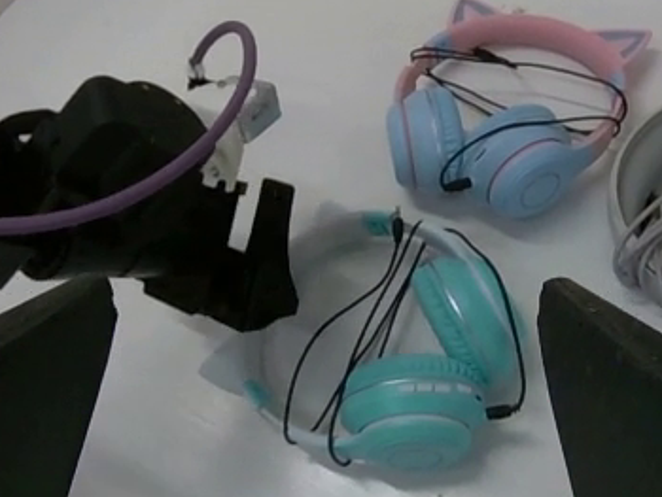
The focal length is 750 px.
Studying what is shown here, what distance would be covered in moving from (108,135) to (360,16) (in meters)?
0.420

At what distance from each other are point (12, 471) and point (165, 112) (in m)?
0.281

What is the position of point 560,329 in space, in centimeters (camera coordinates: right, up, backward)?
(4.1, -1.5, -13.4)

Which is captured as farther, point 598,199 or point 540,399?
point 598,199

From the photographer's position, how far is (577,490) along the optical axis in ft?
0.412

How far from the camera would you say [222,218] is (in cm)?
46.4

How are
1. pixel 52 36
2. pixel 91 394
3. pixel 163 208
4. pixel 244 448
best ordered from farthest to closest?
pixel 52 36 > pixel 244 448 > pixel 163 208 > pixel 91 394

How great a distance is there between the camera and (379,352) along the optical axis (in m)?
0.522

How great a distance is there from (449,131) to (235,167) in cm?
16.6

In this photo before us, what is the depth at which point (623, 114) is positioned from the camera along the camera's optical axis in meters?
0.551

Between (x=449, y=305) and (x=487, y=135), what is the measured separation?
0.412 ft

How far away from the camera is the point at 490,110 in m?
0.610

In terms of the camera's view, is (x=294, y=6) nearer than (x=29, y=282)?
No

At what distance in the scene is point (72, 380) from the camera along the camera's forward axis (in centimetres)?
13.2

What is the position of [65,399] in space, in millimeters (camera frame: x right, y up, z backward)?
(-45, -25, -128)

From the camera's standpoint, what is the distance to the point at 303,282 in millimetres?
579

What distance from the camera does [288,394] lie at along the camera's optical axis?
21.24 inches

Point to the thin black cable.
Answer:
(369,318)
